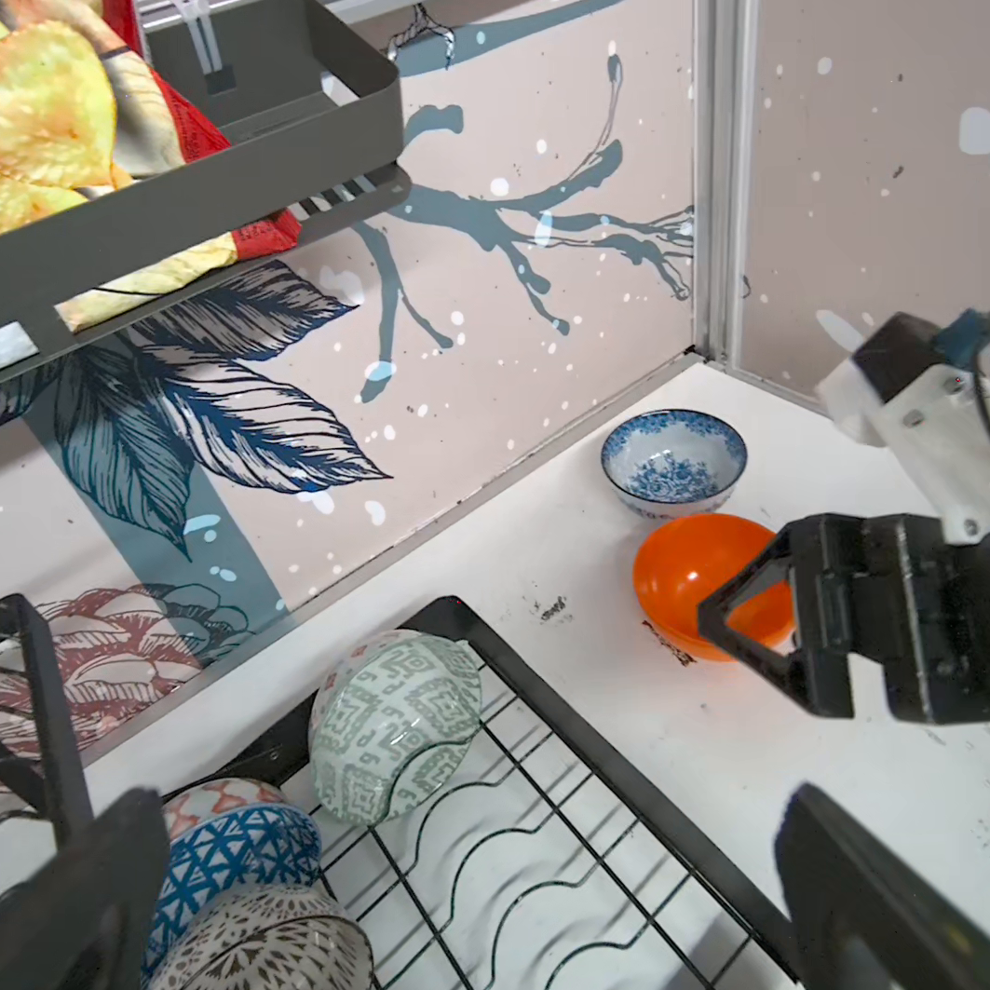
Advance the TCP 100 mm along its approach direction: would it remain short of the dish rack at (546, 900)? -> Yes
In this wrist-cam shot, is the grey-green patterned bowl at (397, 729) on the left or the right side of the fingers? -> left
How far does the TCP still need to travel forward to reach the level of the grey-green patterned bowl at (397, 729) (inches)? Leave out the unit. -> 8.9
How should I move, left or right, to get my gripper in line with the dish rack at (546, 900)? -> right
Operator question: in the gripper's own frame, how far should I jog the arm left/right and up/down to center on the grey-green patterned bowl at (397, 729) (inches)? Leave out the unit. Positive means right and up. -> (-1.7, -9.6)
